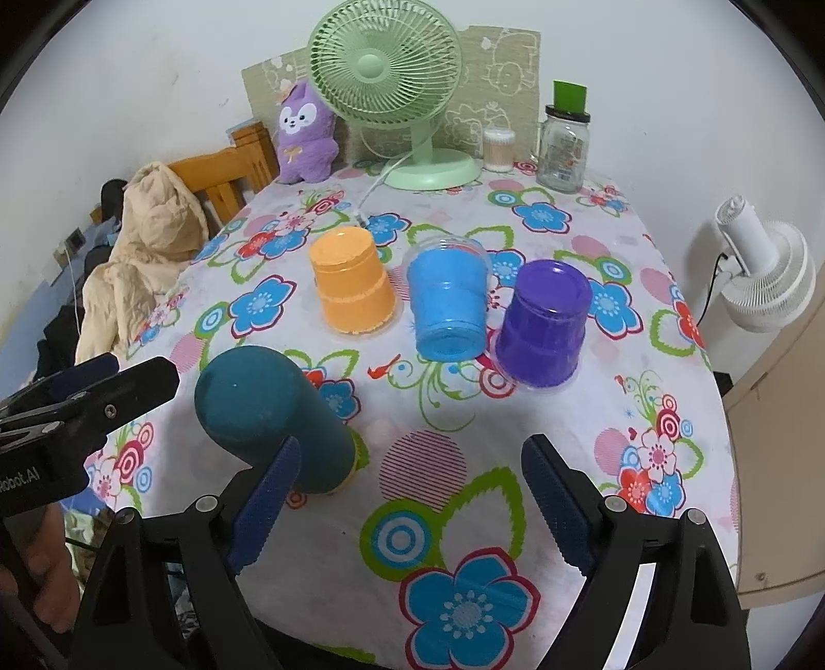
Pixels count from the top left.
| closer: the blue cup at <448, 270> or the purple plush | the blue cup |
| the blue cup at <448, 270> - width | 2.3 in |
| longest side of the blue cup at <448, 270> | 3.9 in |
